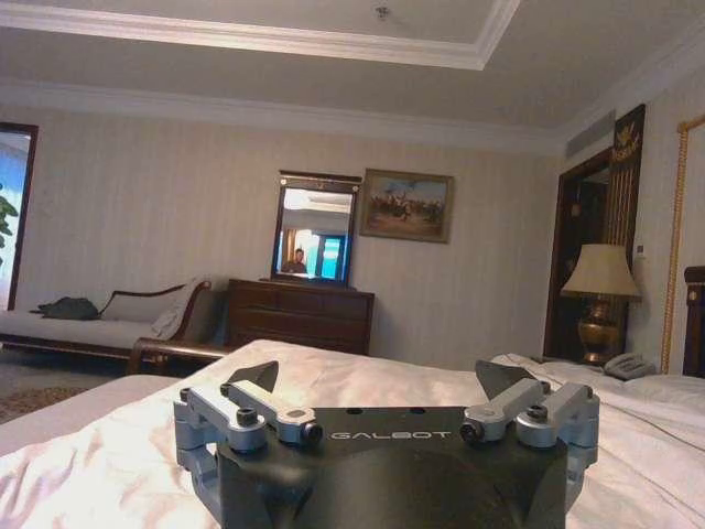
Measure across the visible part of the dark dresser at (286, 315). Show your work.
Actual size ≈ 112.5 cm
Endpoints: (228, 312), (372, 321)
Apparent size = √((372 - 228)² + (321 - 312)²) = 144 px
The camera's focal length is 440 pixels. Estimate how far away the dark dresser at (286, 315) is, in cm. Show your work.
Distance = focal length · actual size / apparent size = 440 · 112.5 / 144 = 343.8 cm
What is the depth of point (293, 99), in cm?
378.7
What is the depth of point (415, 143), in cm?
391.4
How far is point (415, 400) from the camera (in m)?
1.221
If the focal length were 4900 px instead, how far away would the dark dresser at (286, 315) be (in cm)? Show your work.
Distance = focal length · actual size / apparent size = 4900 · 112.5 / 144 = 3828.1 cm
